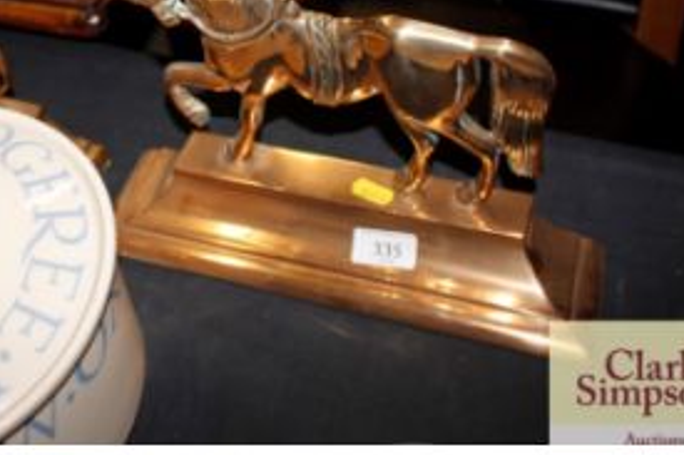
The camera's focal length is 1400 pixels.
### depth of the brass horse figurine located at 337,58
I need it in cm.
82.2

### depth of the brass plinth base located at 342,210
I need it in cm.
89.0

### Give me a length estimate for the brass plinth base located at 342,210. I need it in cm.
30.6

